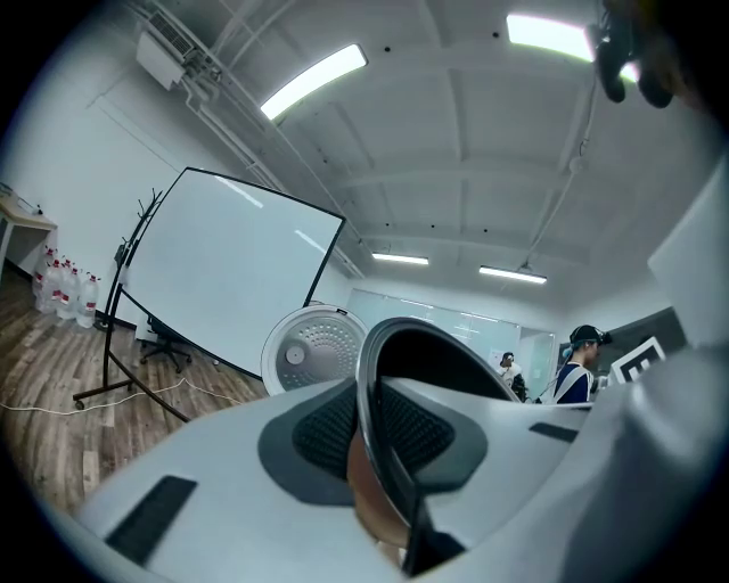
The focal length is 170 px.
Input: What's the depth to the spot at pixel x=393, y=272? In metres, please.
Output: 4.83 m
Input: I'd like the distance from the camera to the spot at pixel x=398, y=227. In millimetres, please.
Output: 3933 mm
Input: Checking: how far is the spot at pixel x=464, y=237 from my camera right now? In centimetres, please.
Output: 317 cm
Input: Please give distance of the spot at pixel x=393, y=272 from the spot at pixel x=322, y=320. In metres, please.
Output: 4.58 m
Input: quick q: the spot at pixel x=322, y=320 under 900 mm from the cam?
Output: yes
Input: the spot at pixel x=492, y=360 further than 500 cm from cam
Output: no
